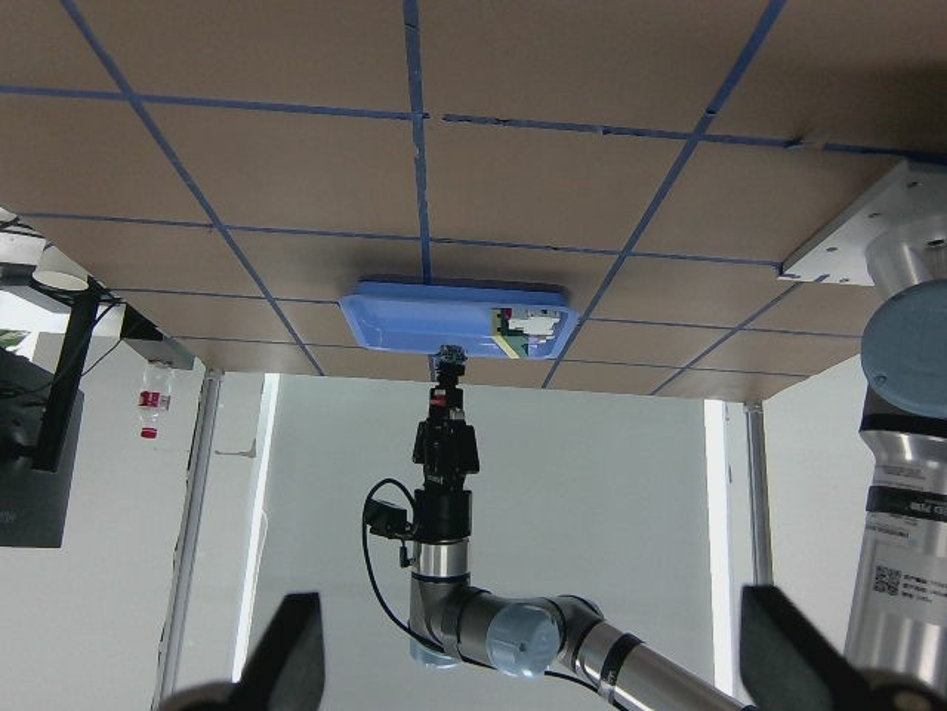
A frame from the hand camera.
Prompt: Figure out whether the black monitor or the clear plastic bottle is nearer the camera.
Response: That's the black monitor.

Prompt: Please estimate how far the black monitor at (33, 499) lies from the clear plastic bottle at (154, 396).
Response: About 30.1 centimetres, straight-line.

